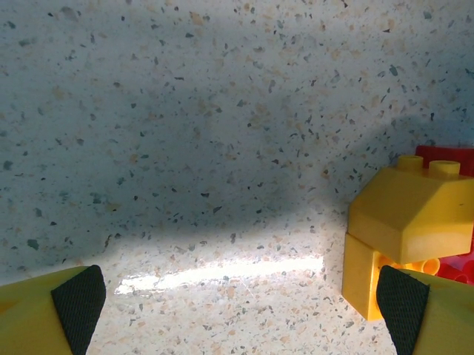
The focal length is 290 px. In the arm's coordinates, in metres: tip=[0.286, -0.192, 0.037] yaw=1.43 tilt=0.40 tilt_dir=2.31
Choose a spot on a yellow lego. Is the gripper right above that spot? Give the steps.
Yellow lego: pixel (412, 214)
Spot straight below the gripper: (224, 249)
Gap right in the image: about 0.061 m
Gap up in the image: about 0.020 m
Image right, in the arm's axes = (cos(yaw), sin(yaw)) = (cos(1.43), sin(1.43)) = (0.140, 0.990)
Image up, in the arm's axes = (-sin(yaw), cos(yaw)) = (-0.990, 0.140)
Move = gap right * image right + gap up * image up = 0.061 * (0.140, 0.990) + 0.020 * (-0.990, 0.140) = (-0.011, 0.063) m
New position = tip + move = (0.286, -0.192) + (-0.011, 0.063) = (0.275, -0.129) m
Distance to move = sqrt((-0.011)^2 + 0.063^2) = 0.064 m
Lined up (within 0.02 m)? 0.064 >= 0.02, so no
